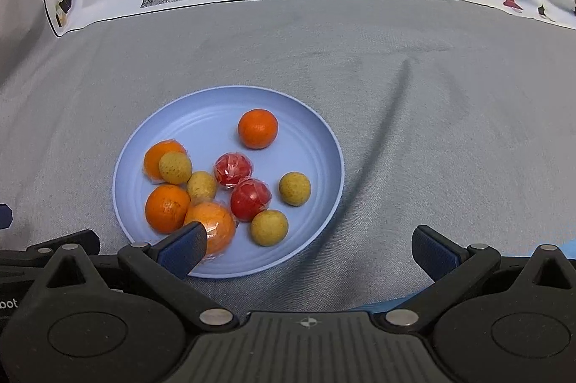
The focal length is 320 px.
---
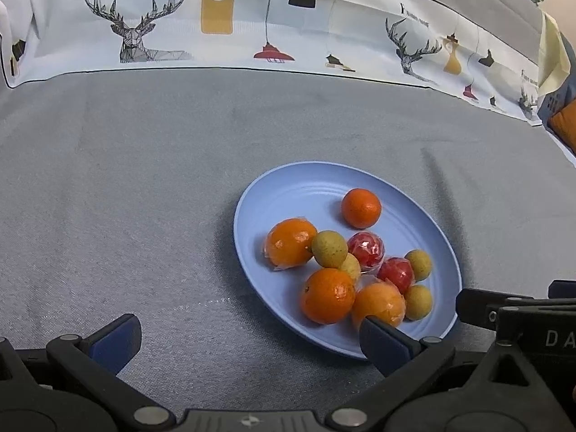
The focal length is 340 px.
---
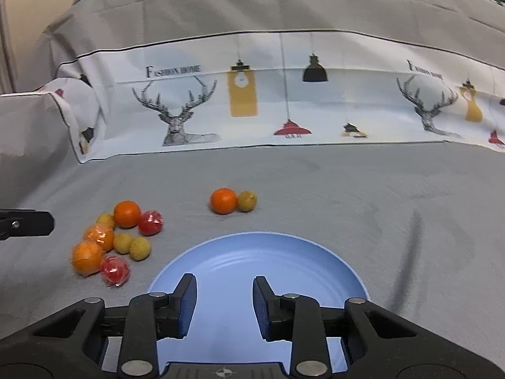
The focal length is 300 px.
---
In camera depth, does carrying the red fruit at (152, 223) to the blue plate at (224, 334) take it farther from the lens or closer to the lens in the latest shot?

closer

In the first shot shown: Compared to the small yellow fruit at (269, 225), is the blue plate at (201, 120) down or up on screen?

up

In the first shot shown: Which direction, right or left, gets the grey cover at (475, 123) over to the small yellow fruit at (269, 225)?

left

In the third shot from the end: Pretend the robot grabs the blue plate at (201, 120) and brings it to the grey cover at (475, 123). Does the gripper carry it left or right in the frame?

right

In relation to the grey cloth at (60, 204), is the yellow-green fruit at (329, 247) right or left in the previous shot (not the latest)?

right

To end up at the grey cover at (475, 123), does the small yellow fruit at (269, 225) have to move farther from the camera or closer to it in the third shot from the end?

farther

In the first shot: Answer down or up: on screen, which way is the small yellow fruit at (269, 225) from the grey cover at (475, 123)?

down

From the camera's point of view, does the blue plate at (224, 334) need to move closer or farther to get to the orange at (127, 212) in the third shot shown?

farther

